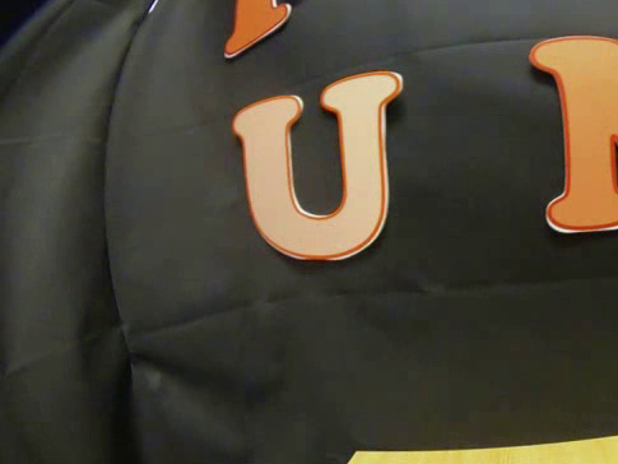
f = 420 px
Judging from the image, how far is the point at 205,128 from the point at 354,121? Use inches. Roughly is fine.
12 inches

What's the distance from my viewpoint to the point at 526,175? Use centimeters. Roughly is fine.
50 centimeters

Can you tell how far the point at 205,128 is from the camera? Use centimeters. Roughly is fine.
74 centimeters

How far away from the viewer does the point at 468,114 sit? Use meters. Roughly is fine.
0.53 meters

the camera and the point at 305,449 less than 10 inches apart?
no

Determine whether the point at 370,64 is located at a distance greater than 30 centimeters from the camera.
yes

